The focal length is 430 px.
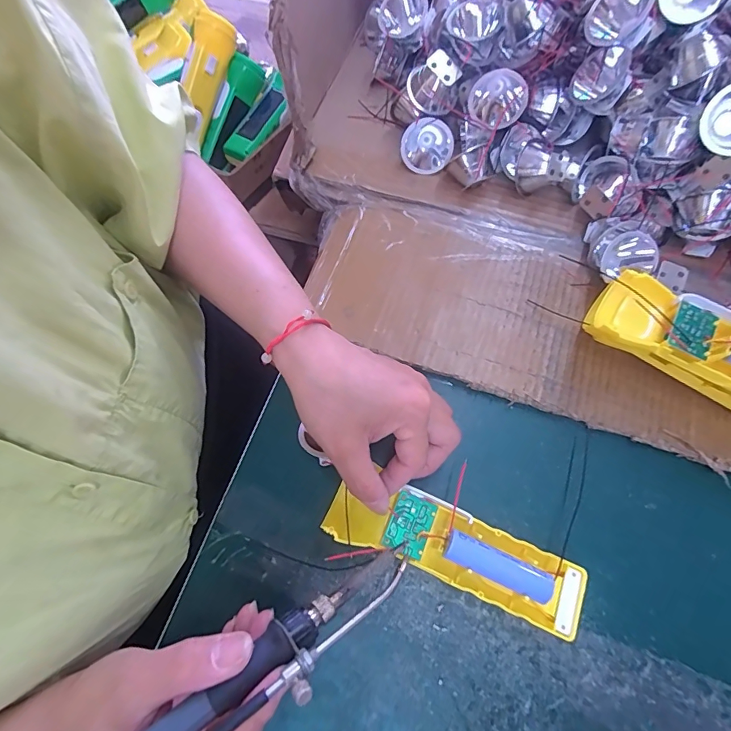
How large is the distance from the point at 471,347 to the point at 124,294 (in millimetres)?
236

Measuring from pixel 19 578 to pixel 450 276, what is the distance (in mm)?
330

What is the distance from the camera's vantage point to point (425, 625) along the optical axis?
271 millimetres

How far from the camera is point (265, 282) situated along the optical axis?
0.256 meters

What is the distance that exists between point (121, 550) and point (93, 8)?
300mm

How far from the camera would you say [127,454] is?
23.5 centimetres

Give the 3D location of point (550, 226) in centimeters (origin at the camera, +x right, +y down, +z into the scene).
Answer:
(15.7, -11.9, 36.7)

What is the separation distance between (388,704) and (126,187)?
33.1cm

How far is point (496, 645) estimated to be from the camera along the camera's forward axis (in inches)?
10.48

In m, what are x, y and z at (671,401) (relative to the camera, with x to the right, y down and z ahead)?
(0.224, 0.026, 0.317)

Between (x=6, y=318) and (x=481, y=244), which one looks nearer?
(x=6, y=318)

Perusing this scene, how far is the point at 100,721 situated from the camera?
0.190 meters

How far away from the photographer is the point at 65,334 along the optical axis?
0.680 feet

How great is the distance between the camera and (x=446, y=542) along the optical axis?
26.4 centimetres

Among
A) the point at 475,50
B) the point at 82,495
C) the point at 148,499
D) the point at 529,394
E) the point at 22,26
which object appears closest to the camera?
the point at 22,26

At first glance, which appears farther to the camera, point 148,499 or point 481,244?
point 481,244

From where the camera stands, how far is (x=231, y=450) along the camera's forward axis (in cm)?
40.8

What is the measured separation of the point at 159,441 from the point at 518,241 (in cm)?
31.3

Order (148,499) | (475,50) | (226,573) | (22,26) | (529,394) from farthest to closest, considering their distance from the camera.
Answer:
(475,50) > (529,394) > (226,573) > (148,499) > (22,26)

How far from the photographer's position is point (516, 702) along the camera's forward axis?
0.255m

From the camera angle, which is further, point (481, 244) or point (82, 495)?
point (481, 244)

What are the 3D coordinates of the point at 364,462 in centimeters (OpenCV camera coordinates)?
(0.0, 5.5, 24.7)

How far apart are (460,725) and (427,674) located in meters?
0.031
